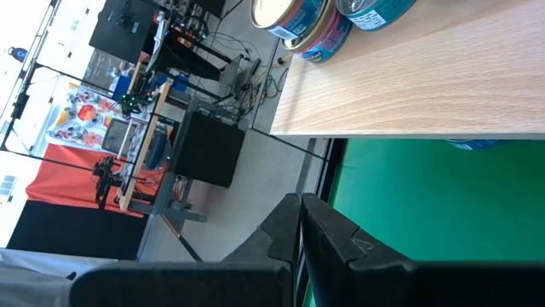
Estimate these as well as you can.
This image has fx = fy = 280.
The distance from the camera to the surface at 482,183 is 29.5 centimetres.
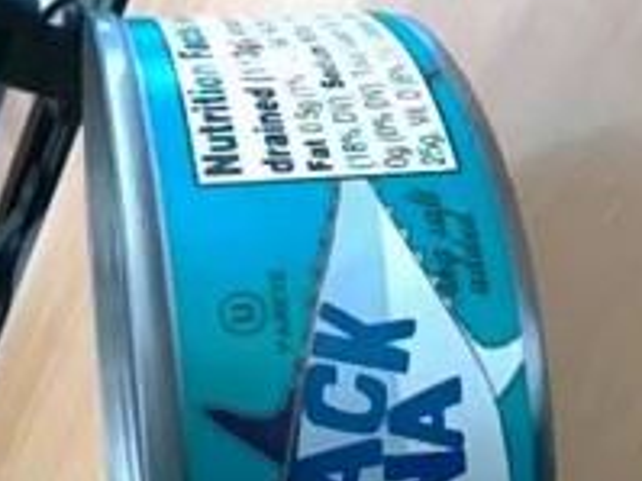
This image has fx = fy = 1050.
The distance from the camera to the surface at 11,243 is 65.9 centimetres.
